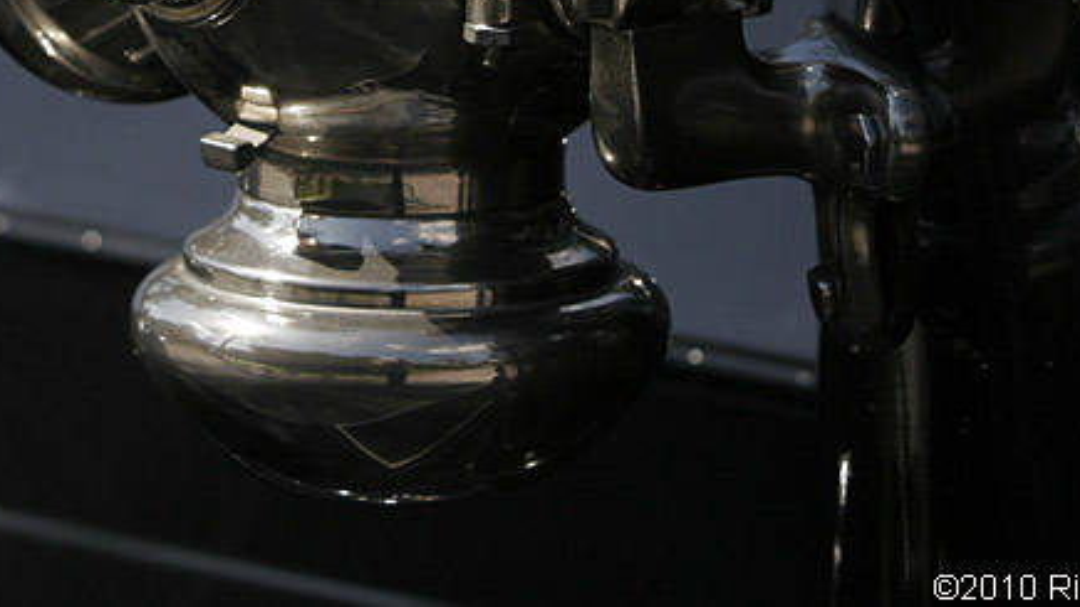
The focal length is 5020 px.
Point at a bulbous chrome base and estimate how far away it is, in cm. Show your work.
Pixel: (400, 340)
Endpoints: (137, 340), (665, 348)
Span in the image = √((665 − 137)² + (348 − 340)²) = 528 px
Physical span ≈ 11.3 cm
Depth = focal length × physical span ÷ span in the image = 5020 × 11.3 ÷ 528 = 107.4 cm
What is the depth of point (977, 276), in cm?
106.1
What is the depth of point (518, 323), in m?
1.071
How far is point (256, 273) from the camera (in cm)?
108.3
